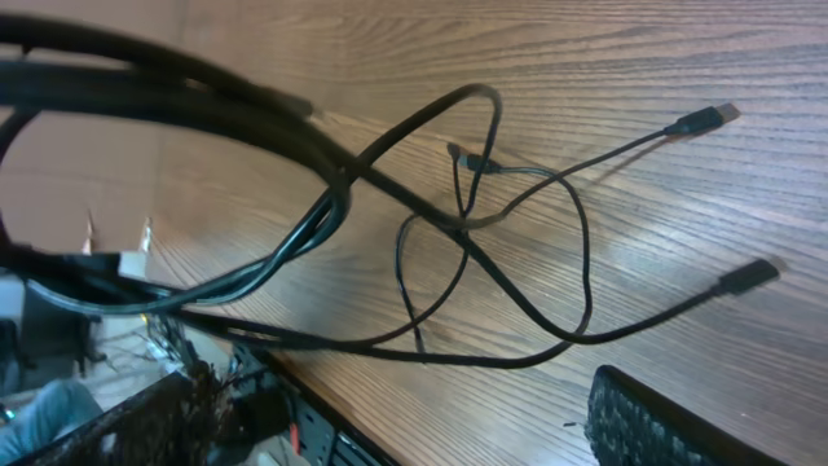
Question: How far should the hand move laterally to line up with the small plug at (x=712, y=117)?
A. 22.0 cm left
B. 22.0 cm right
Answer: B

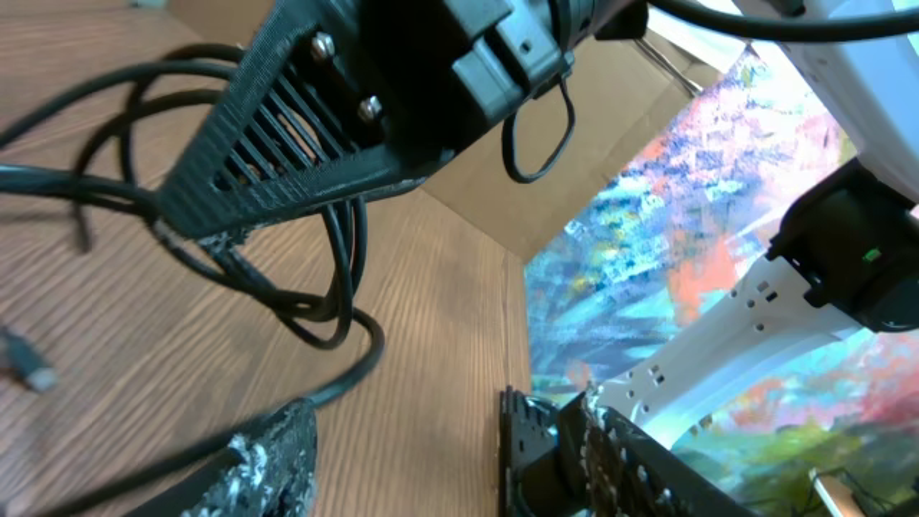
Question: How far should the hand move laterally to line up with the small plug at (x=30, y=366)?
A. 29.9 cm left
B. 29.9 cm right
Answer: A

